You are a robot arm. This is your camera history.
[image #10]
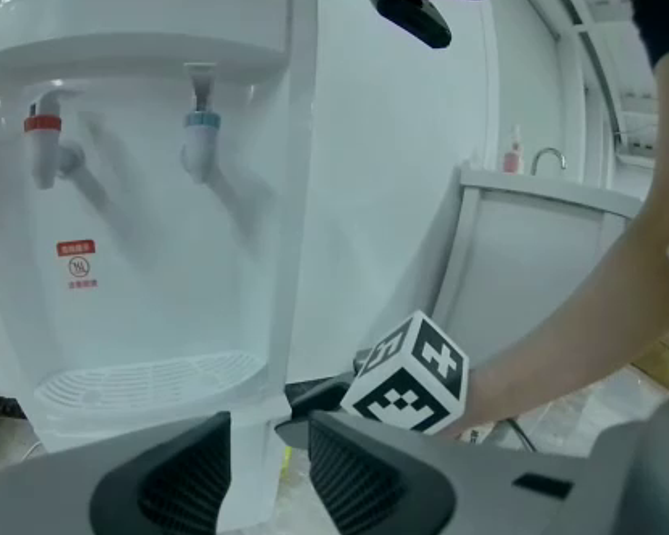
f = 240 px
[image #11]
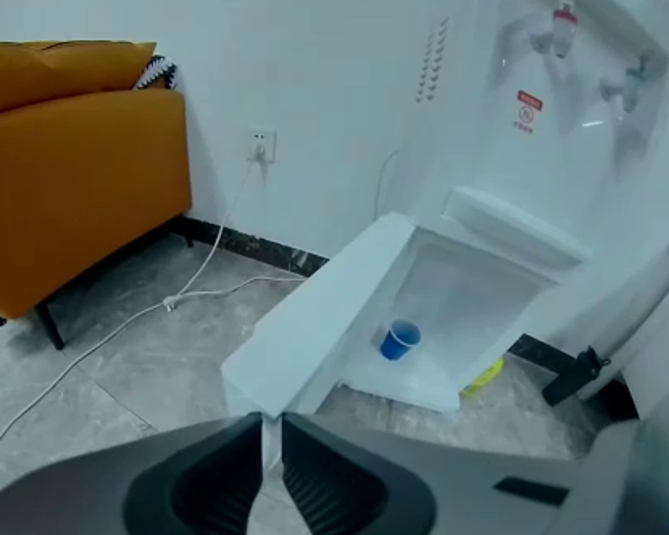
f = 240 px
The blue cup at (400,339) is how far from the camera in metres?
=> 0.509 m
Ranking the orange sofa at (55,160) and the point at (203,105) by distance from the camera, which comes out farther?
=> the point at (203,105)
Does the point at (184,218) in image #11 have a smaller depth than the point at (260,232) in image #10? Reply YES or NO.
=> NO
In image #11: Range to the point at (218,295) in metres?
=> 0.640 m
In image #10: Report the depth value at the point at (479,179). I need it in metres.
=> 0.714 m
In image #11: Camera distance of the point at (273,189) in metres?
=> 0.672 m
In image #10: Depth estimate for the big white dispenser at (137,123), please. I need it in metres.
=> 0.137 m
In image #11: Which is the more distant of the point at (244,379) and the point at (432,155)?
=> the point at (432,155)
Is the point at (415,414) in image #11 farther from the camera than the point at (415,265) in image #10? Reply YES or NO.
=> NO
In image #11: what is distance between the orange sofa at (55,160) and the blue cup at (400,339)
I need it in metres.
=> 0.789 m
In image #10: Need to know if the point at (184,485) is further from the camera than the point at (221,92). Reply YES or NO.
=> NO
